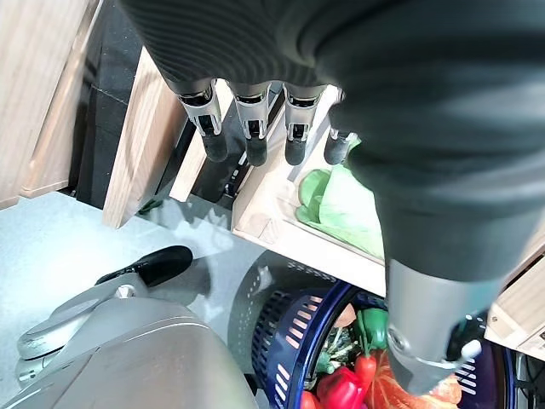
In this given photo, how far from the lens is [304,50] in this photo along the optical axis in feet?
0.197

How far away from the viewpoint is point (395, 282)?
77 millimetres

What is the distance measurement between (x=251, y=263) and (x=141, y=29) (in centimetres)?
66.2

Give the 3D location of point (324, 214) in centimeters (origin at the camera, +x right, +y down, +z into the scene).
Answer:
(5.3, -0.7, 30.3)

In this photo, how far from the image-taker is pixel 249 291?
70.2cm

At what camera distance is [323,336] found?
1.238 ft

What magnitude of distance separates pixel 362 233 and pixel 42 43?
30.3 centimetres

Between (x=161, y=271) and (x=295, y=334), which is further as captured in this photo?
(x=161, y=271)

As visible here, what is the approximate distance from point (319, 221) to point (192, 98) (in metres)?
0.219

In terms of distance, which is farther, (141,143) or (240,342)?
(240,342)

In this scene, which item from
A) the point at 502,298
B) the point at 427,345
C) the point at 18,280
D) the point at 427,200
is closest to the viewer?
the point at 427,200

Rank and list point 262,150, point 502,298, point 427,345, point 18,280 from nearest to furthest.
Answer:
1. point 427,345
2. point 262,150
3. point 502,298
4. point 18,280

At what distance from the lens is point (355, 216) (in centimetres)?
30.4

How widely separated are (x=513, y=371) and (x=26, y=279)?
98.2cm

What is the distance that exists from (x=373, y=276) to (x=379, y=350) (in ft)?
1.072

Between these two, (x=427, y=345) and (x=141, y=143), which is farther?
(x=141, y=143)

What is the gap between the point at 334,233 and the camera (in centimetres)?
31.4

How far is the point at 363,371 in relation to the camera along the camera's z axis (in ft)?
1.756

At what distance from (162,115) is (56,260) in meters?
0.568

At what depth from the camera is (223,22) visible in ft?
0.202

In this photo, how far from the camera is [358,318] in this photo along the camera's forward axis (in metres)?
0.565

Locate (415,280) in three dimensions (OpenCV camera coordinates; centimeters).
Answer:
(3.6, 1.6, 7.0)

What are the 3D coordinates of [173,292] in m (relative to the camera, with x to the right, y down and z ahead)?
(-0.251, 0.172, 0.641)
